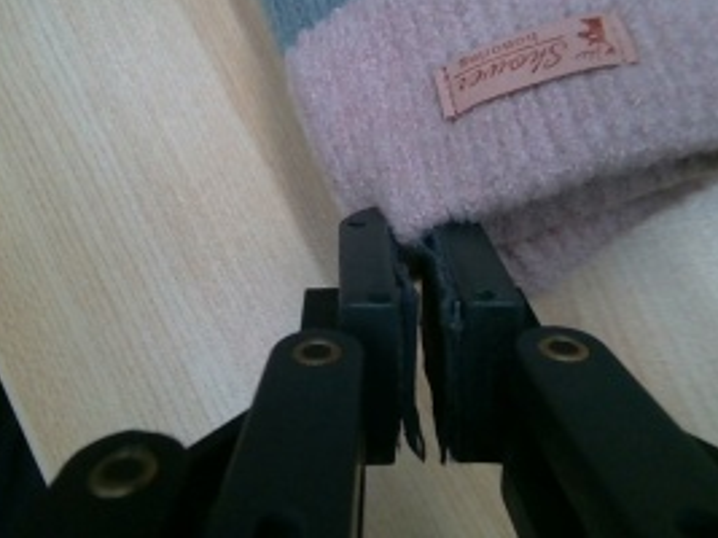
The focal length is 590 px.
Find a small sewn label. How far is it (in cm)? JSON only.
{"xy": [533, 63], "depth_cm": 10.0}
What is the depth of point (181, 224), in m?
0.139
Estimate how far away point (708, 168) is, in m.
0.108
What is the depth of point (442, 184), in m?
0.088
